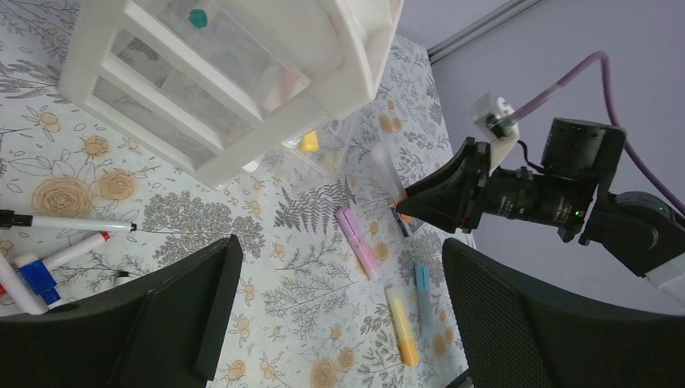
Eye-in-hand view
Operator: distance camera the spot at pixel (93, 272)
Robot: 0.287 m
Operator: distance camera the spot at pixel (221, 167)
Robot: 0.337 m
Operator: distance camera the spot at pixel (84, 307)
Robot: 0.072 m
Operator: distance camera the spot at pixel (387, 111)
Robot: 0.664 m
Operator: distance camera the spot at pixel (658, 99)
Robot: 0.621 m
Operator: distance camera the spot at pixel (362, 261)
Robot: 0.505 m
